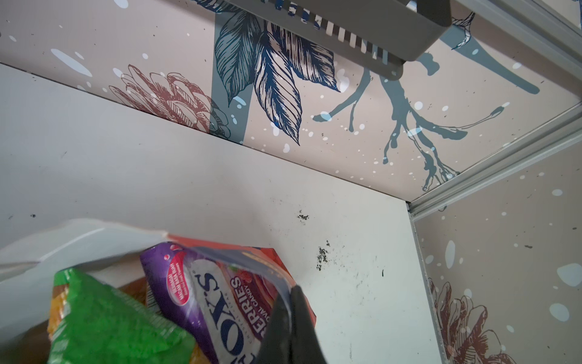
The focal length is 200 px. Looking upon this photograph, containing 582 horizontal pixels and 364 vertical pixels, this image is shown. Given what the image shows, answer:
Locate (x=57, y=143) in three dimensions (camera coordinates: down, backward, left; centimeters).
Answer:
(-6.1, -37.9, 43.4)

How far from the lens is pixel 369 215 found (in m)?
0.554

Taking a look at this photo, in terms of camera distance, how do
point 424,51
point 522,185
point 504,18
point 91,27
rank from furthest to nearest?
point 522,185 > point 91,27 > point 504,18 > point 424,51

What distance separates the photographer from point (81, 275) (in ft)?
0.352

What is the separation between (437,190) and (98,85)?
0.890 meters

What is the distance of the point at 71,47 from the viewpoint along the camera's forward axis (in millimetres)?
396

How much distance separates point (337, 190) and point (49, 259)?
52.1 cm

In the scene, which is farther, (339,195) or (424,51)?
(339,195)

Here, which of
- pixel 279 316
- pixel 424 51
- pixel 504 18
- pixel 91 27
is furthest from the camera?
pixel 91 27

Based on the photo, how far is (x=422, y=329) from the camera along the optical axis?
0.443 meters

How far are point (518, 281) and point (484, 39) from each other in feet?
1.372

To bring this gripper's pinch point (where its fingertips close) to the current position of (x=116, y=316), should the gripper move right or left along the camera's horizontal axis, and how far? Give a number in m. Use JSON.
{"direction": "left", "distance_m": 0.089}

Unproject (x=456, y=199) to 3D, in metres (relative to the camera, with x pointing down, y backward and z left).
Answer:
(0.052, -0.555, -0.452)

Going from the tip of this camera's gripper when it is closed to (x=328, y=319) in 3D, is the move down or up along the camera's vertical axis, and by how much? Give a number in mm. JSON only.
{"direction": "down", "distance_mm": 201}

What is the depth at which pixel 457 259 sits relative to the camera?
51.1cm

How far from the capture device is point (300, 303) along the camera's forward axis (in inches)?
3.14

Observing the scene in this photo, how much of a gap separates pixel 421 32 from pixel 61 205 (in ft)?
1.781

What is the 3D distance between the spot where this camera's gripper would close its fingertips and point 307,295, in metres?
0.348

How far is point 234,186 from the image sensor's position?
1.510 feet

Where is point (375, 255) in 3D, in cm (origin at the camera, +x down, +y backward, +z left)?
(17.5, -49.8, -20.8)

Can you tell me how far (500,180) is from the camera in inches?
18.44

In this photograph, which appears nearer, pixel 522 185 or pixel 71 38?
pixel 71 38

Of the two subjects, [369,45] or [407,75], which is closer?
[369,45]

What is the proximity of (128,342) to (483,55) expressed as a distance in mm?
531

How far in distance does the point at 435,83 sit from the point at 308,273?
0.420m

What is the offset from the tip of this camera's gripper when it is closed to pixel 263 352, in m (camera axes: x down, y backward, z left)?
(-0.003, 0.034, 0.007)

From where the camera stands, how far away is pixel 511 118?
0.402 m
